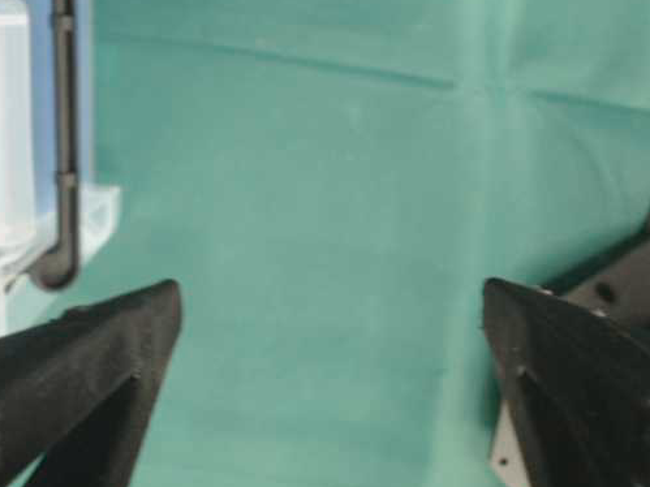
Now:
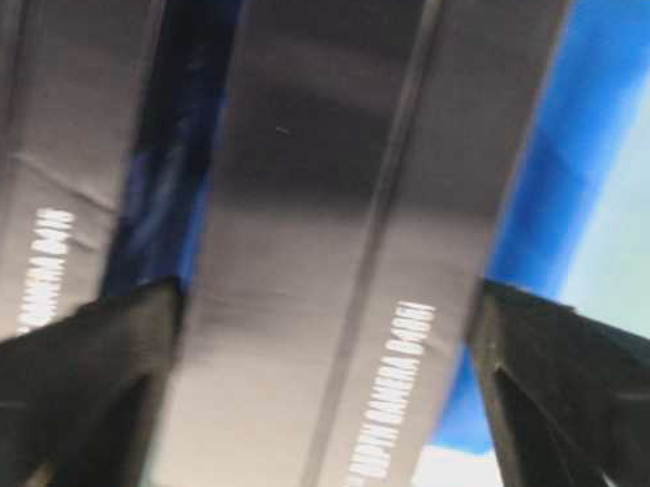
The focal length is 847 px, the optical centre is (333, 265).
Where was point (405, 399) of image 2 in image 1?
out of view
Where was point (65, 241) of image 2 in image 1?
out of view
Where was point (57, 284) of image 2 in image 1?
out of view
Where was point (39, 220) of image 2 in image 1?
out of view
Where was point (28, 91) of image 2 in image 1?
out of view
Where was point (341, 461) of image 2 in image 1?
out of view
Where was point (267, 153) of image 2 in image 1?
out of view
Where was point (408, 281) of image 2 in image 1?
out of view
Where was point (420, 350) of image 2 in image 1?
out of view
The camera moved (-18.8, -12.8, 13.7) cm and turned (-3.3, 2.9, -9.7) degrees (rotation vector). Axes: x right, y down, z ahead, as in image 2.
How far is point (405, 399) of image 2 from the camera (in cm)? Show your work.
Match in image 1: out of view, so can't triangulate
Depth by eye ≈ 15.1 cm
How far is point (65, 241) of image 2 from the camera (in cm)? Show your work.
Match in image 1: out of view, so can't triangulate
Depth by eye ≈ 15.8 cm
